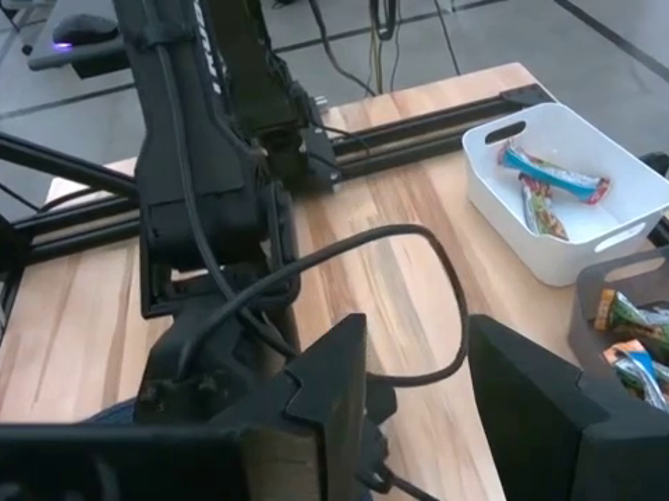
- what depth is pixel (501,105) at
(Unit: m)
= 0.632
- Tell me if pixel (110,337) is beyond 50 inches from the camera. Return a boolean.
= false
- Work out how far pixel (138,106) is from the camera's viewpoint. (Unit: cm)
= 259.2
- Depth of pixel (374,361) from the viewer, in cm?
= 43.6
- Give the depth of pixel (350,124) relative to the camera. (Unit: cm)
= 69.2
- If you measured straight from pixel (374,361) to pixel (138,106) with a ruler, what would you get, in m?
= 2.586
